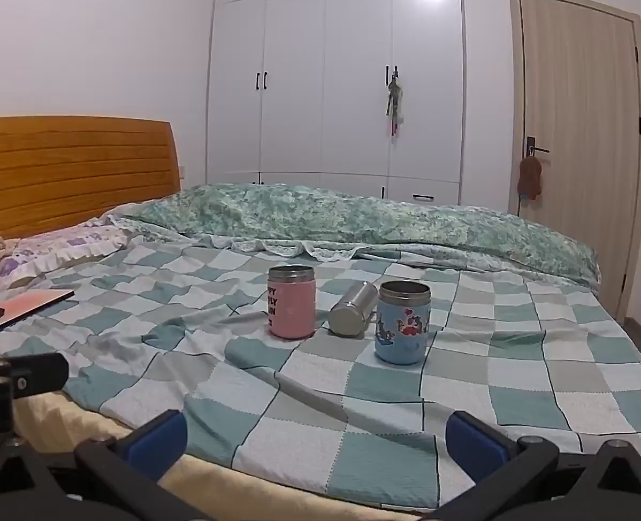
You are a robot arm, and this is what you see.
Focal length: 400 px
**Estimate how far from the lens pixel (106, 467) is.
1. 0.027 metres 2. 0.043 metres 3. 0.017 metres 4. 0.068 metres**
4.

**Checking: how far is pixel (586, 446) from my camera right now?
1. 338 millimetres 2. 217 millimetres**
1.

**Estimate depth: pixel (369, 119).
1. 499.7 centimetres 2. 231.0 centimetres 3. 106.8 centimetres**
2.

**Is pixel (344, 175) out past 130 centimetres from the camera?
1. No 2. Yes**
2.

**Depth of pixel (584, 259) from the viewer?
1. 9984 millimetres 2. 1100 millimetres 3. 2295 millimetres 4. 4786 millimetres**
2.

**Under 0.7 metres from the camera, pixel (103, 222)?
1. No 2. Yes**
1.

